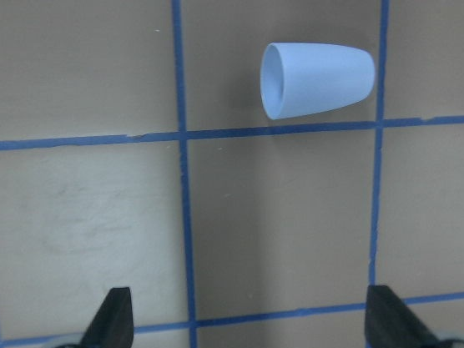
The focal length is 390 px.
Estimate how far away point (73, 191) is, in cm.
45.6
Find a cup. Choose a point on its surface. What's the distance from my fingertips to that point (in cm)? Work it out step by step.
Where the fingertips would meet: at (248, 293), depth ≈ 15.9 cm
Cup: at (307, 78), depth ≈ 38.6 cm
Forward = object depth - fingertip depth = 38.6 - 15.9 = 22.7 cm
Right of the fingertips ≈ 7.4 cm
Down from the fingertips ≈ -15.7 cm
Total distance = √(forward² + right² + down²) = √(22.7² + 7.4² + (-15.7)²) = 28.6 cm
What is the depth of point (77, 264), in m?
0.474
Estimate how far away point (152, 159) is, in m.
0.458
